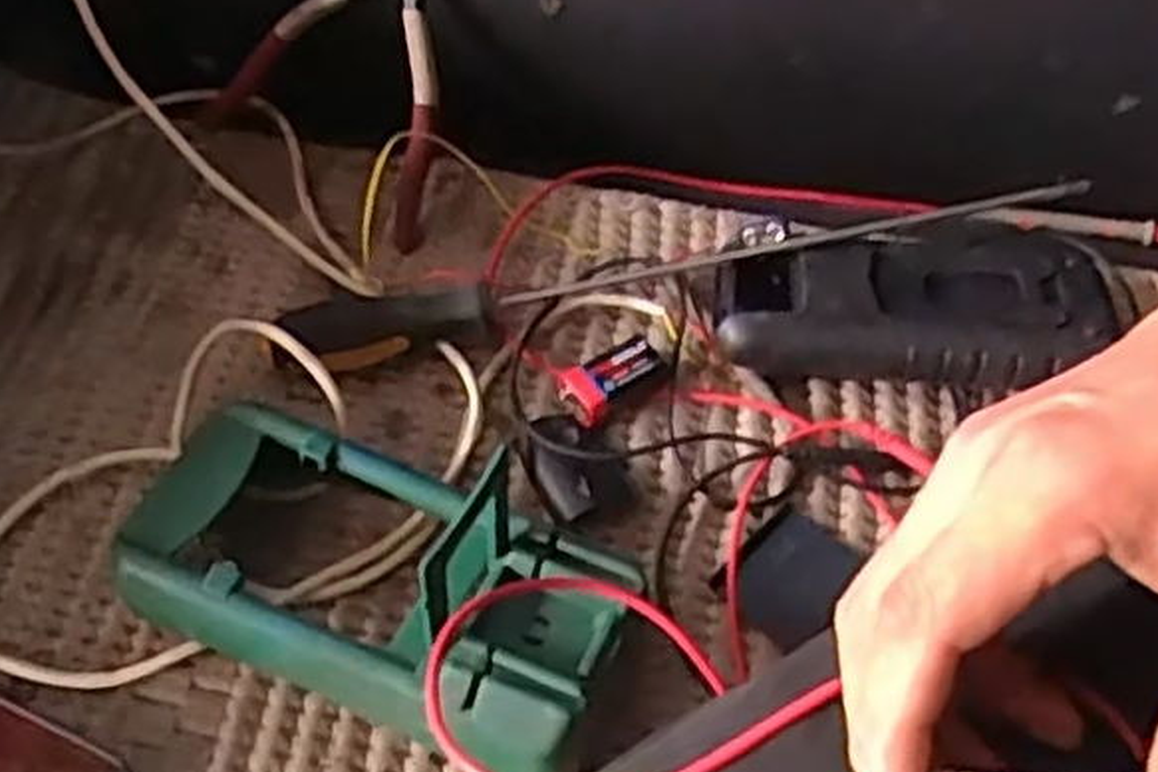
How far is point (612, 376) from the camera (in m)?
0.588
